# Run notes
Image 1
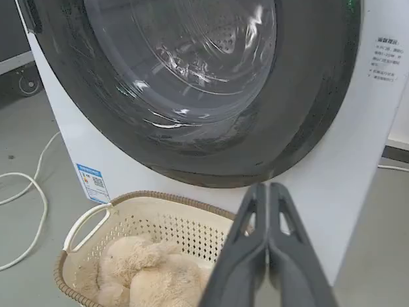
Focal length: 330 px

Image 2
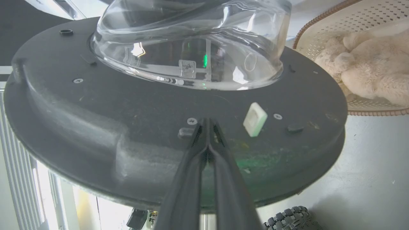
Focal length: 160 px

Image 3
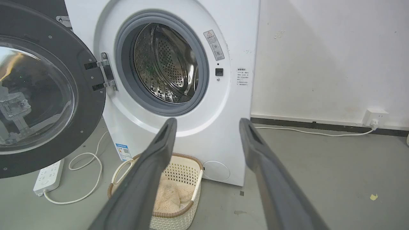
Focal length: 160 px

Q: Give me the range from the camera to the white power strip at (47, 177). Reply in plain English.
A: Maybe 72.3 centimeters.
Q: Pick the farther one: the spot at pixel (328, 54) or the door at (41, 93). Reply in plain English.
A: The spot at pixel (328, 54) lies farther out.
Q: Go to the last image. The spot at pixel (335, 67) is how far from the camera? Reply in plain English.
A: 78.8 centimeters from the camera.
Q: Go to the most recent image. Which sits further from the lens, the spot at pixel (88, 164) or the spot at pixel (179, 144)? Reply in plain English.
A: Farther: the spot at pixel (88, 164)
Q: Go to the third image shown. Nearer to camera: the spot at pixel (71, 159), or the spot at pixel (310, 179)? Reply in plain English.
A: Closer: the spot at pixel (310, 179)
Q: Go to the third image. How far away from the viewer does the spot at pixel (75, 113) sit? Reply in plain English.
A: Roughly 50.5 centimeters from the viewpoint.
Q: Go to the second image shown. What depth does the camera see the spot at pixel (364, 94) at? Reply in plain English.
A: 34.1 centimeters.
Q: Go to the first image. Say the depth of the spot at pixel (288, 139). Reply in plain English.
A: It's 40.0 centimeters away.
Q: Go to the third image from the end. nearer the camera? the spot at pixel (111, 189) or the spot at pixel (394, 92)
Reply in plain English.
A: It's the spot at pixel (394, 92).
